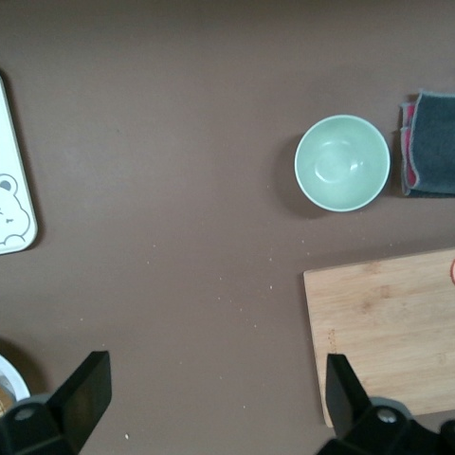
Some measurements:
Input: Operator question: is the wooden cutting board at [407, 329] to the gripper's left in this view?
A) Yes
B) No
Output: B
Input: Depth estimate for the wooden cutting board, please.
A) 221.9 cm
B) 107.4 cm
C) 52.0 cm
D) 458.3 cm
Output: C
